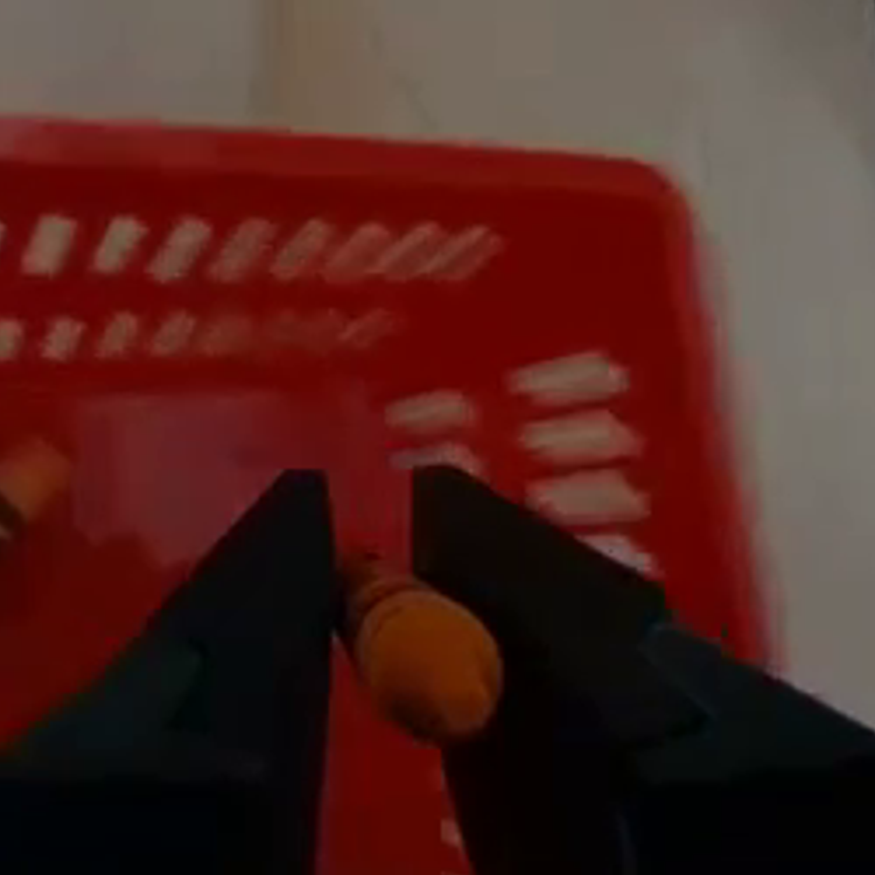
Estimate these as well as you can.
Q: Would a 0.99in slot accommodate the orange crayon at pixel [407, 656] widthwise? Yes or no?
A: Yes.
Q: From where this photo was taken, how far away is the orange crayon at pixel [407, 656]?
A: 2.9in.
